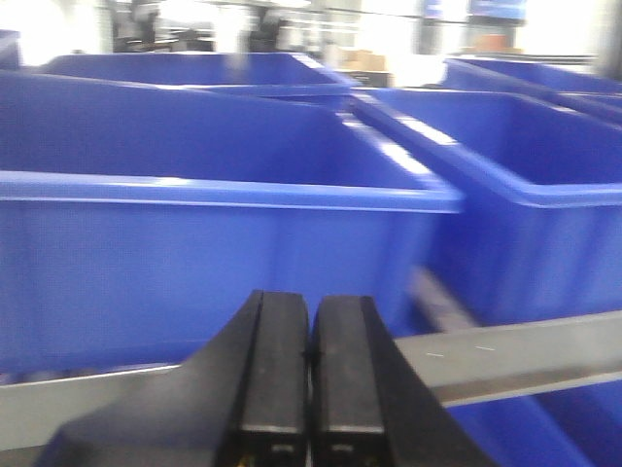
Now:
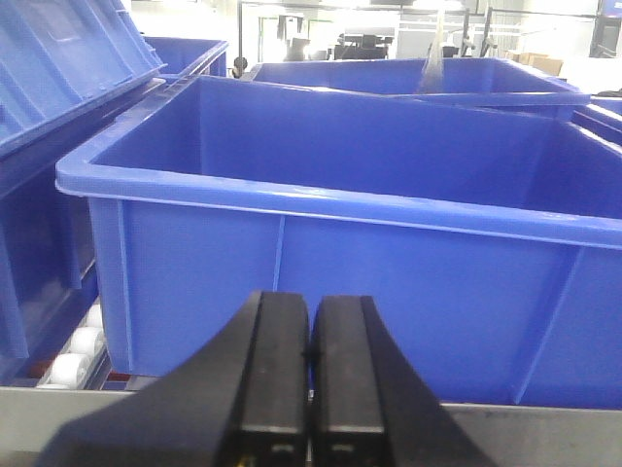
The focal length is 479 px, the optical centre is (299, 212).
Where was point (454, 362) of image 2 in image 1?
[212, 319]
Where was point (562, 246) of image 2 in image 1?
[280, 209]
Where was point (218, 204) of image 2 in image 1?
out of view
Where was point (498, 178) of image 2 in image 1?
[288, 161]
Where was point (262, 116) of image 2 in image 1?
[49, 108]
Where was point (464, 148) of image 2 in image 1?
[255, 135]
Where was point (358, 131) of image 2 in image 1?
[153, 122]
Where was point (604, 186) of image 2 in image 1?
[355, 162]
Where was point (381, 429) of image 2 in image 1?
on the gripper
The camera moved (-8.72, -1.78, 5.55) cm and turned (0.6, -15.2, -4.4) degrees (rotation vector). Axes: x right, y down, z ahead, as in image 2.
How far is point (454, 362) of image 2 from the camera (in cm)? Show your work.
Same point in image 1: (212, 319)
Lens distortion: small
Without the rotation = (212, 319) rotated by (-0.6, 15.2, 4.4) degrees = (332, 321)
Shift in x = 332 - 454 = -122 px
Pixels from centre = 332 - 299 = 33 px
Depth = (focal length · move right - pixels from centre · move ahead) / shift = (479 · (-8.72) - 33 · 5.55) / (-122) = (-4176.88 - 183.15) / (-122) = -4360.03 / (-122) = 35.7 cm
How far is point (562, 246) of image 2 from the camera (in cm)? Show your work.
Same point in image 1: (280, 209)
Lens distortion: small
Without the rotation = (280, 209) rotated by (-0.6, 15.2, 4.4) degrees = (409, 218)
Shift in x = 409 - 562 = -153 px
Pixels from centre = 409 - 299 = 110 px
Depth = (focal length · move right - pixels from centre · move ahead) / shift = (479 · (-8.72) - 110 · 5.55) / (-153) = (-4176.88 - 610.5) / (-153) = -4787.38 / (-153) = 31.3 cm
